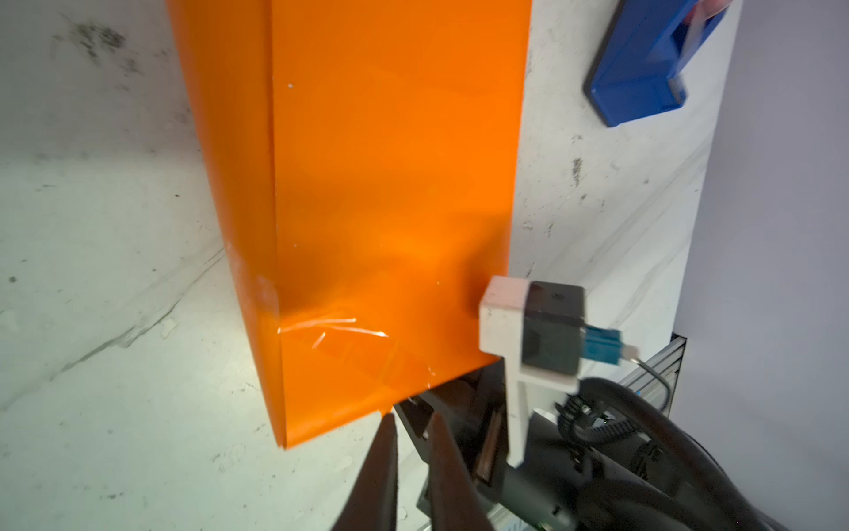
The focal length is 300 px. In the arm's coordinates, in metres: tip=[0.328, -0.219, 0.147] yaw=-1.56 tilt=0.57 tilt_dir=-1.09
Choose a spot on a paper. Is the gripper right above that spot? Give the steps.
Paper: pixel (390, 184)
Going straight down, the gripper lands at: (319, 303)
Gap right in the picture ≈ 0.016 m
Gap up in the picture ≈ 0.073 m
Picture right, in the arm's axes = (cos(yaw), sin(yaw)) = (cos(-1.56), sin(-1.56)) = (0.011, -1.000)
Picture up, in the arm's axes = (-sin(yaw), cos(yaw)) = (1.000, 0.011)
Move = gap right × picture right + gap up × picture up = 0.016 × (0.011, -1.000) + 0.073 × (1.000, 0.011) = (0.073, -0.015) m
Goal = tip + move = (0.328, -0.219) + (0.073, -0.015) = (0.401, -0.234) m
Distance to move = √(0.073² + (-0.015)²) = 0.075 m
Lined up (within 0.02 m)? 0.075 ≥ 0.02, so no
